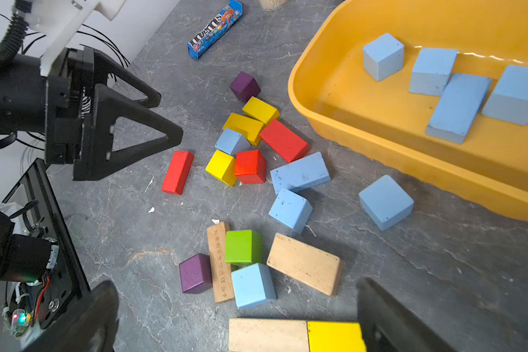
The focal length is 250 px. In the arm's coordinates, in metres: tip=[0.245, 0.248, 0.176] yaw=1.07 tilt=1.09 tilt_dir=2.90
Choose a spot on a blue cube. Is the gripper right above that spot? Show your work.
Blue cube: pixel (387, 203)
Going straight down, the gripper lands at: (320, 307)
Offset right in the picture: about 0.072 m
Offset up in the picture: about 0.069 m
Picture right, in the arm's axes = (cos(yaw), sin(yaw)) = (cos(1.07), sin(1.07)) = (0.480, 0.877)
Picture up, in the arm's axes = (-sin(yaw), cos(yaw)) = (-0.877, 0.480)
Move = offset right * picture right + offset up * picture up = 0.072 * (0.480, 0.877) + 0.069 * (-0.877, 0.480) = (-0.026, 0.096) m
Goal = tip + move = (0.245, 0.248) + (-0.026, 0.096) = (0.219, 0.344) m
Distance to move = sqrt((-0.026)^2 + 0.096^2) = 0.099 m
Lined up (within 0.02 m)? 0.099 >= 0.02, so no
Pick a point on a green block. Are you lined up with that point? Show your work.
Green block: pixel (244, 241)
Going straight down, the gripper lands at: (320, 307)
Offset right in the picture: about -0.060 m
Offset up in the picture: about 0.054 m
Picture right, in the arm's axes = (cos(yaw), sin(yaw)) = (cos(1.07), sin(1.07)) = (0.480, 0.877)
Picture up, in the arm's axes = (-sin(yaw), cos(yaw)) = (-0.877, 0.480)
Move = offset right * picture right + offset up * picture up = -0.060 * (0.480, 0.877) + 0.054 * (-0.877, 0.480) = (-0.076, -0.027) m
Goal = tip + move = (0.245, 0.248) + (-0.076, -0.027) = (0.169, 0.221) m
Distance to move = sqrt((-0.076)^2 + (-0.027)^2) = 0.081 m
Lined up (within 0.02 m)? 0.081 >= 0.02, so no
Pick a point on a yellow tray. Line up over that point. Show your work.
Yellow tray: pixel (524, 171)
Going straight down, the gripper lands at: (320, 307)
Offset right in the picture: about 0.174 m
Offset up in the picture: about 0.086 m
Picture right, in the arm's axes = (cos(yaw), sin(yaw)) = (cos(1.07), sin(1.07)) = (0.480, 0.877)
Picture up, in the arm's axes = (-sin(yaw), cos(yaw)) = (-0.877, 0.480)
Move = offset right * picture right + offset up * picture up = 0.174 * (0.480, 0.877) + 0.086 * (-0.877, 0.480) = (0.008, 0.194) m
Goal = tip + move = (0.245, 0.248) + (0.008, 0.194) = (0.253, 0.442) m
Distance to move = sqrt(0.008^2 + 0.194^2) = 0.194 m
Lined up to begin with (within 0.02 m)? 0.194 >= 0.02, so no
